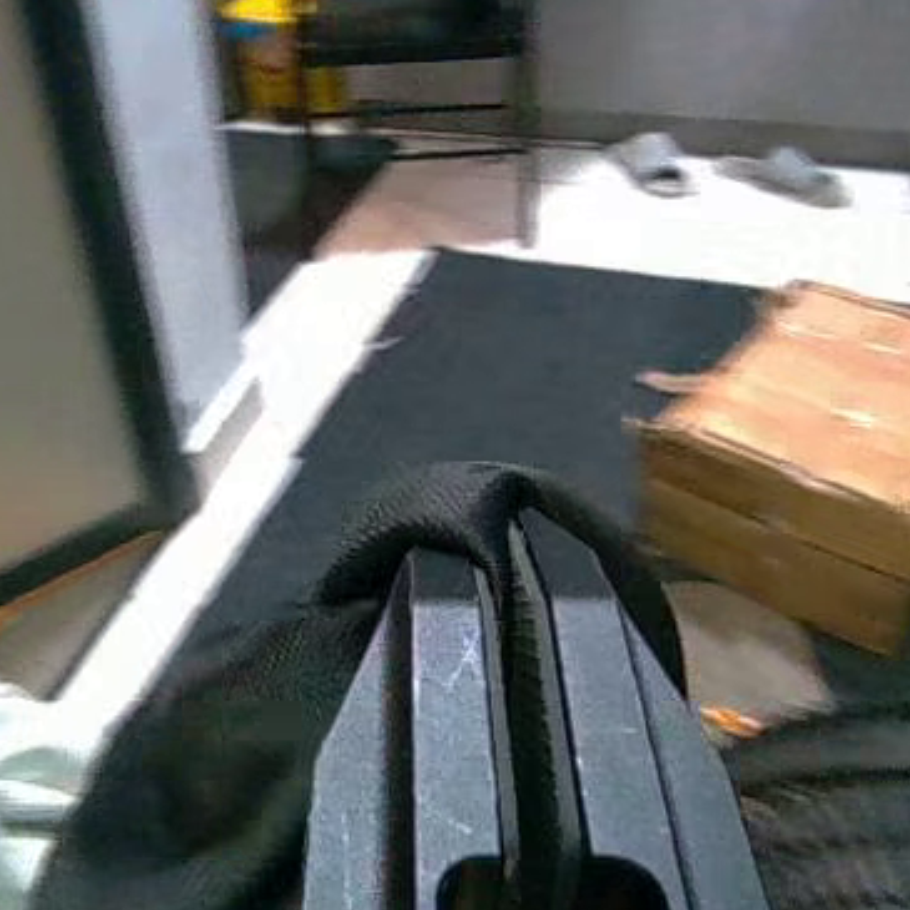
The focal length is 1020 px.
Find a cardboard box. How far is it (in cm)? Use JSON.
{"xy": [816, 477], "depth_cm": 95.7}
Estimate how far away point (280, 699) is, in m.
0.112
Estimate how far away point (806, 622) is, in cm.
104.9
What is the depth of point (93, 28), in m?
0.933
